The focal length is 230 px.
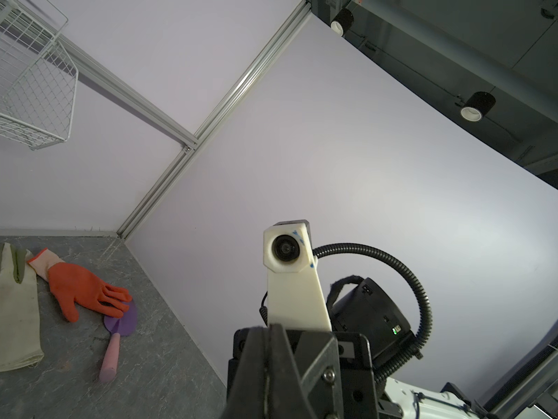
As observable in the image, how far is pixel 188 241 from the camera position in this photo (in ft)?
2.495

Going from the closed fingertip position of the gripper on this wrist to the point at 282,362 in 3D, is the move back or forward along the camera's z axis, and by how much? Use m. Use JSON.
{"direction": "back", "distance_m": 0.021}

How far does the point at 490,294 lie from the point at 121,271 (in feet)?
3.196

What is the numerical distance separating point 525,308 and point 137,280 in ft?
3.306

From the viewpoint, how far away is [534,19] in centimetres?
200.5

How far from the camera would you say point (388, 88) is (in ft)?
2.366

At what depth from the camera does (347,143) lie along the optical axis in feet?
2.364

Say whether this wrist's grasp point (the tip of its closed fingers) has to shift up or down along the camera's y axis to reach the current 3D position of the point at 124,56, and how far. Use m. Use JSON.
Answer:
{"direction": "up", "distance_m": 0.342}

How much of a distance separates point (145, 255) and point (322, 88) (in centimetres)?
78.0

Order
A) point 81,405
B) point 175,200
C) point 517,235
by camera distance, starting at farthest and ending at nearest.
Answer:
point 175,200, point 517,235, point 81,405

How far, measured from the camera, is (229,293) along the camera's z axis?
0.719m

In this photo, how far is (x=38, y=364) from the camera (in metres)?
0.357

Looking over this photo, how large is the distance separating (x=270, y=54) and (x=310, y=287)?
31.61 inches

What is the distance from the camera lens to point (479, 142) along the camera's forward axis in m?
0.668

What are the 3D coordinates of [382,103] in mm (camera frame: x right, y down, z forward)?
(304, -294, 718)

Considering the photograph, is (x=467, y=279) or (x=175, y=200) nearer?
(x=467, y=279)

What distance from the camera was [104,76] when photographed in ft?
1.404

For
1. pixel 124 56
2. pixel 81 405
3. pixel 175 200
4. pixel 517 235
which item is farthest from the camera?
pixel 175 200

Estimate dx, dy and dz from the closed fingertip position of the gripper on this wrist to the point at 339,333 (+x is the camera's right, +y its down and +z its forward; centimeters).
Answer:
(5.2, 3.6, 8.5)

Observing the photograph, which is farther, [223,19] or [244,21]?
[244,21]

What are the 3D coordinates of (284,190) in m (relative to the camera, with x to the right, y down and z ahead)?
(0.016, -0.056, 0.736)

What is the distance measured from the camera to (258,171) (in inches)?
29.76

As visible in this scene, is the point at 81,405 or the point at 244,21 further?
the point at 244,21

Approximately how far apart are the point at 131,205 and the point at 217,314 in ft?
1.458

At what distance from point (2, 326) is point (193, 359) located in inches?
15.59

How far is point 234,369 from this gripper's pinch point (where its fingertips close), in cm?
9.2

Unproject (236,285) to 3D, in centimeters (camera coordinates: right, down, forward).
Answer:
(-13.4, 21.8, 72.0)
